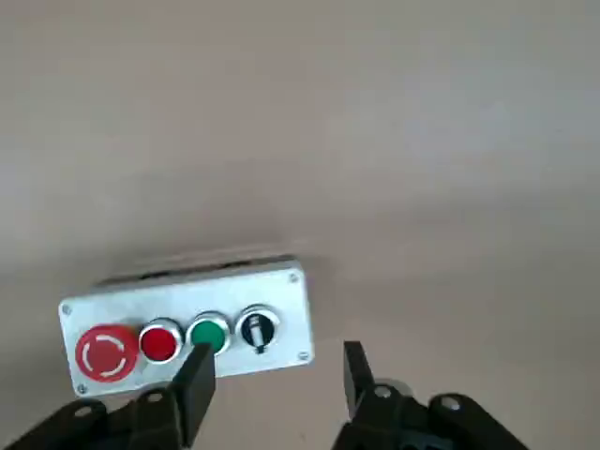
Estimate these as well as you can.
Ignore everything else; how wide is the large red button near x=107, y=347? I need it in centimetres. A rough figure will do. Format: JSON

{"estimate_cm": 4}

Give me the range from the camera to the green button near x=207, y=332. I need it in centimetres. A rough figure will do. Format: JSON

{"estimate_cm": 24}

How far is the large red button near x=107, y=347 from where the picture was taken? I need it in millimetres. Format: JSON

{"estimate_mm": 231}

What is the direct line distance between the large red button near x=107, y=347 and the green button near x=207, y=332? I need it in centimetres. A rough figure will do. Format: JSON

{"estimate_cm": 6}

